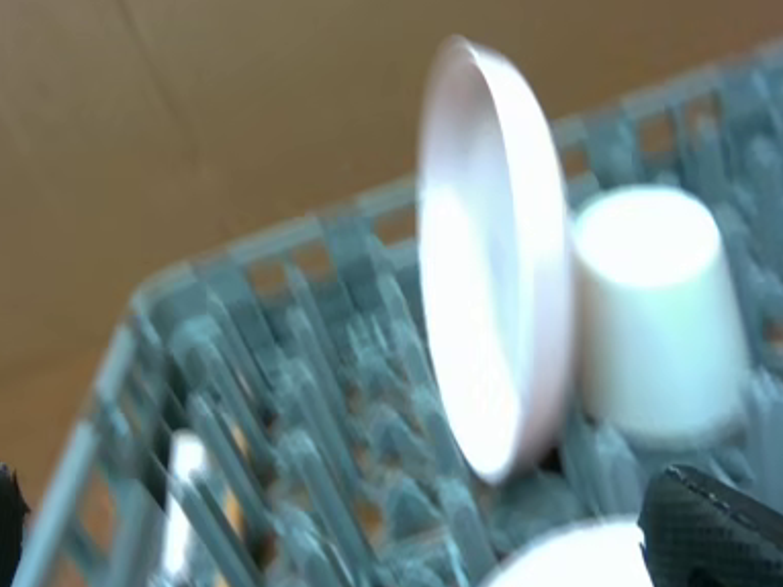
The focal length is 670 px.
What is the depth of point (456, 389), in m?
0.334
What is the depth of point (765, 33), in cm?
56.1
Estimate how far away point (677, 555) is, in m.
0.086
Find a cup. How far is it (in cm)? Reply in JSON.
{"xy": [667, 360], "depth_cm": 26.3}
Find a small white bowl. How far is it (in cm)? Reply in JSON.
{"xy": [493, 213], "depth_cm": 32.4}
